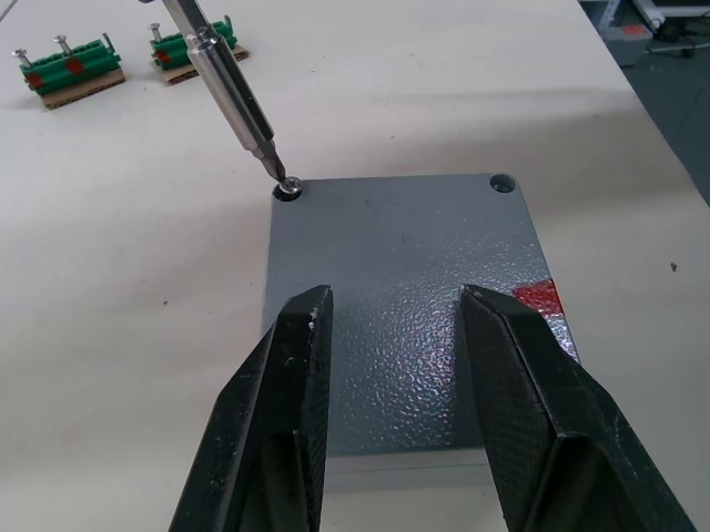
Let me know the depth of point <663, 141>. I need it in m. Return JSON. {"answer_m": 0.213}
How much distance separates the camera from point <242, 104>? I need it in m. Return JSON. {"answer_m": 0.096}
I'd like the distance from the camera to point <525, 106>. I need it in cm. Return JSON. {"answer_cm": 23.0}
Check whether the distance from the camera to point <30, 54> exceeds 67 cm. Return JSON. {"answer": false}
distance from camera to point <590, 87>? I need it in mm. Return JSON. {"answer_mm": 240}
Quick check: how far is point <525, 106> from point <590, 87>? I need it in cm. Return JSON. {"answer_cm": 4.5}
